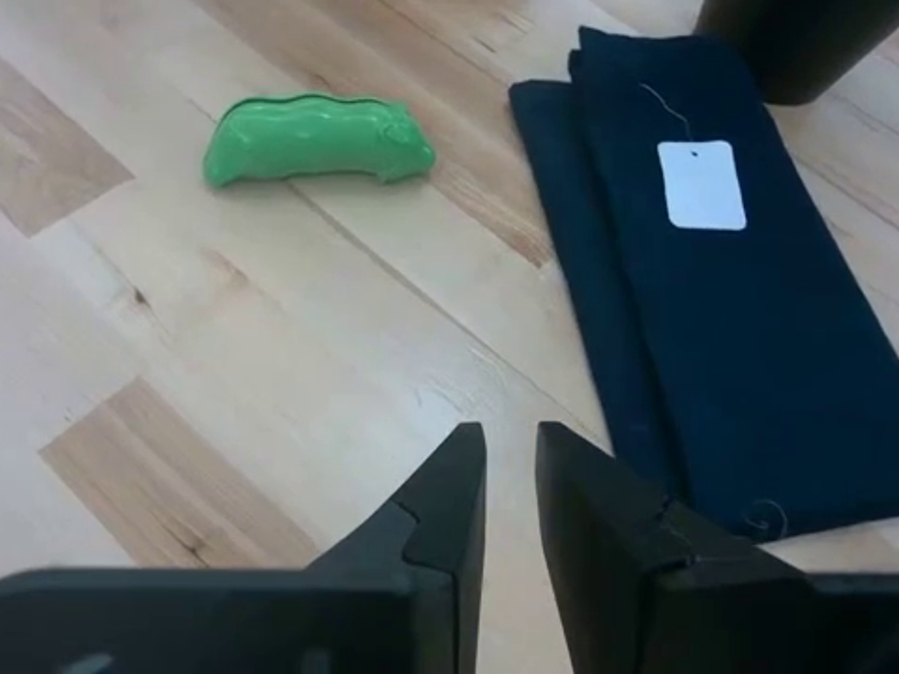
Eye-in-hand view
Accounting for perspective, the smaller of the dark blue cloth at column 770, row 418 and the white label is the white label.
If the lumpy green toy pea pod were picked up and set down at the dark blue cloth at column 770, row 418, it would have traveled across the image to the right.
With respect to the lumpy green toy pea pod, the white label is positioned to the right in the frame.
The way the lumpy green toy pea pod must go, vertically in the frame, to land at the dark blue cloth at column 770, row 418 is down.
